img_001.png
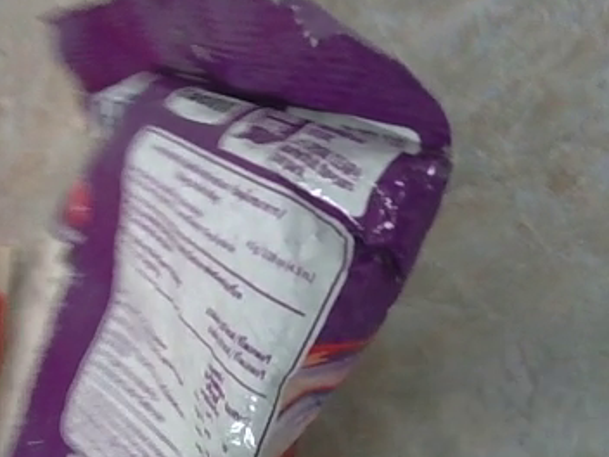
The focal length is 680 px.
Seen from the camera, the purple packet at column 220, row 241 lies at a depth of 9.9cm.
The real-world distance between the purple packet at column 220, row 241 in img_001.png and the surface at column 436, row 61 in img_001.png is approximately 7.1cm.
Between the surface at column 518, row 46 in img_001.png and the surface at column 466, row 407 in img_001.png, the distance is 6.9cm.
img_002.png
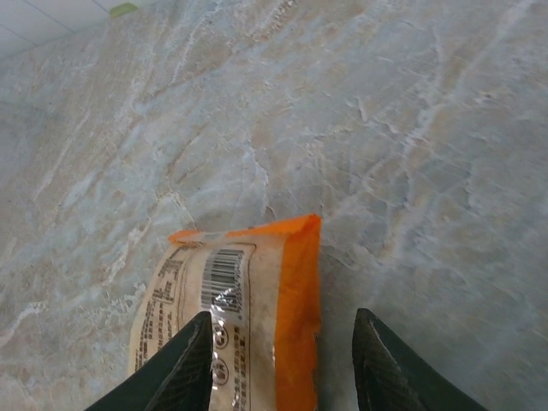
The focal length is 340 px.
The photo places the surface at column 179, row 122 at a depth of 16.6cm.
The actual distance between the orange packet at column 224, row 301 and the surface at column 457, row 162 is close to 7.8cm.
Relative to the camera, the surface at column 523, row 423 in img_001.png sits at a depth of 12.2cm.
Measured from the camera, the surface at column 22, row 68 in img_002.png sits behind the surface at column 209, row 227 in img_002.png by 17.5cm.
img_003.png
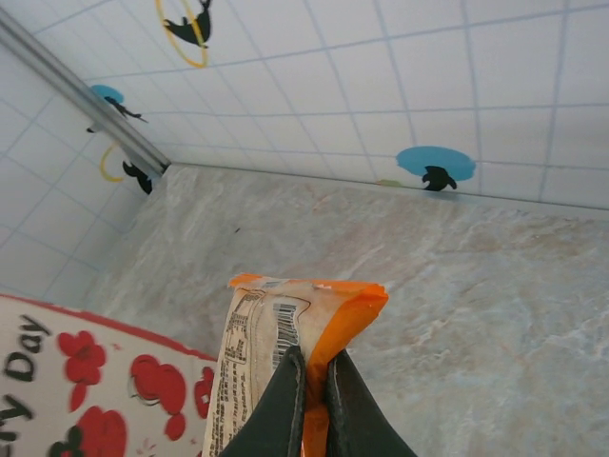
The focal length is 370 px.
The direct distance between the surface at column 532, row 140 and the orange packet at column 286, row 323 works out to 33.0cm.
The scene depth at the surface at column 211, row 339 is 46.6cm.
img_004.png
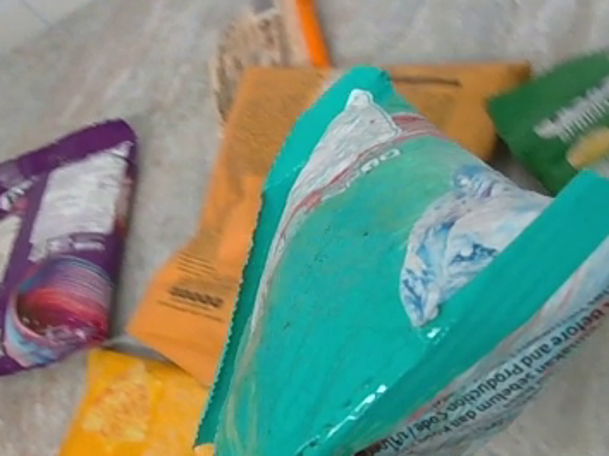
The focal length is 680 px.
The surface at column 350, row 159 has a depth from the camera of 12.4cm.
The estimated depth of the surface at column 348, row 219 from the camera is 10.8cm.
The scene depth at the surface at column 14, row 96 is 60.1cm.
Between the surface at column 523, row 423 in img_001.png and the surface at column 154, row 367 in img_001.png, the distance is 6.5cm.
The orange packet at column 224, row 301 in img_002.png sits 9.9cm from the camera.
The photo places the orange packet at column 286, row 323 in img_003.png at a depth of 10.2cm.
